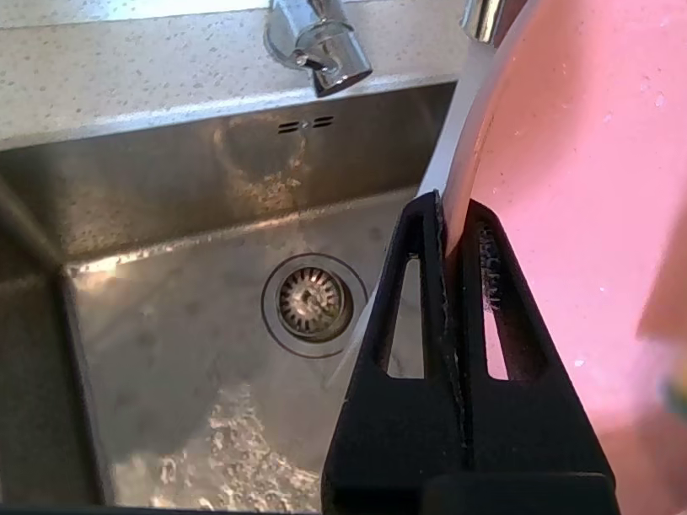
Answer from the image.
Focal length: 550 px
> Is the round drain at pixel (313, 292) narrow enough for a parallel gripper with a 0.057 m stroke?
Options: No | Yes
No
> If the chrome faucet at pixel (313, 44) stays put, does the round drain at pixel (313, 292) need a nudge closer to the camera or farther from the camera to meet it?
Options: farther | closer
closer
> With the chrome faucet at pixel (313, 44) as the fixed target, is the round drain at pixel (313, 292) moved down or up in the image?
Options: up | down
up
